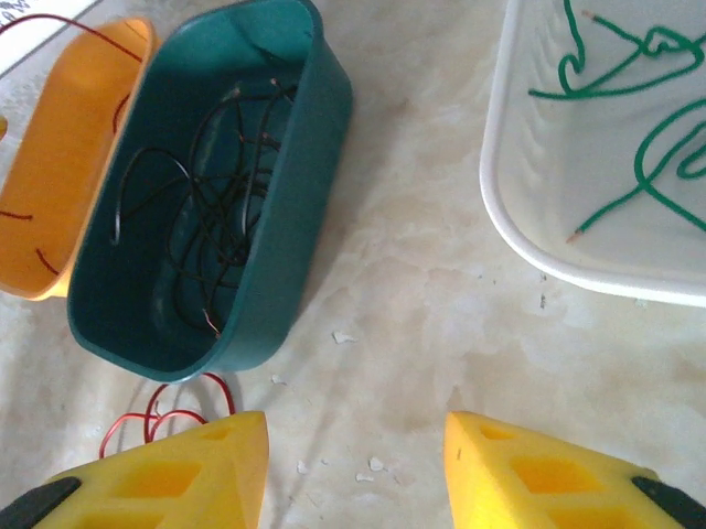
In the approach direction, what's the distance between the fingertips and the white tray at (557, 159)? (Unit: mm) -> Still 154 mm.
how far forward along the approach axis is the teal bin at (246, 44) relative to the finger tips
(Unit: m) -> It's 0.288 m.
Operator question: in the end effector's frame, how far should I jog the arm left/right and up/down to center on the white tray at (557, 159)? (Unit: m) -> The gripper should go 0.105 m to the right and 0.027 m up.
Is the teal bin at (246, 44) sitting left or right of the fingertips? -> Pretty sure it's left.
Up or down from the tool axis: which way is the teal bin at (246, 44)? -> In the tool frame, the vertical direction toward the teal bin at (246, 44) is up.
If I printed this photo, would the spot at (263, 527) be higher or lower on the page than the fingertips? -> In the photo, the spot at (263, 527) appears lower than the fingertips.
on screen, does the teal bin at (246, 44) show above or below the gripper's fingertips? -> In the image, the teal bin at (246, 44) is above the gripper's fingertips.
